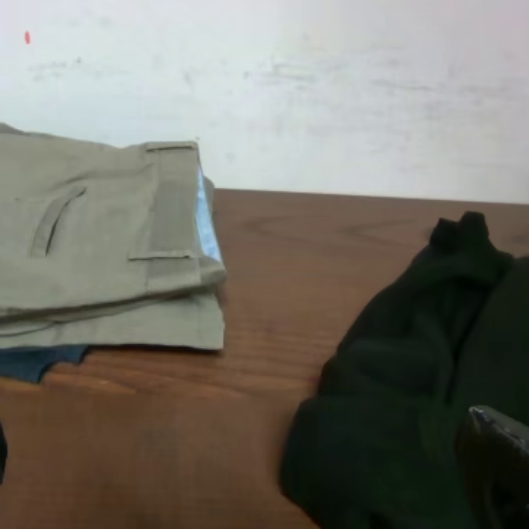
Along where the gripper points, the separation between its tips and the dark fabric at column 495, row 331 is 8.9 in.
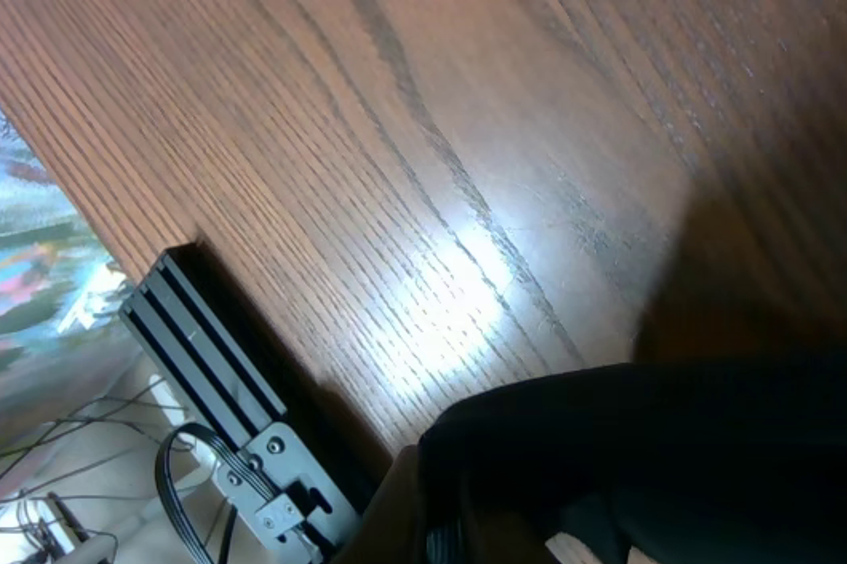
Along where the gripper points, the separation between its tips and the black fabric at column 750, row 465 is 2.5 in.
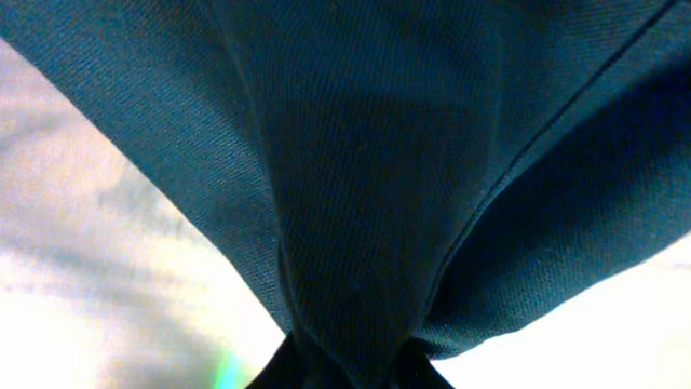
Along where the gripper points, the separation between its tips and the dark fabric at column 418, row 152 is 0.7 in.
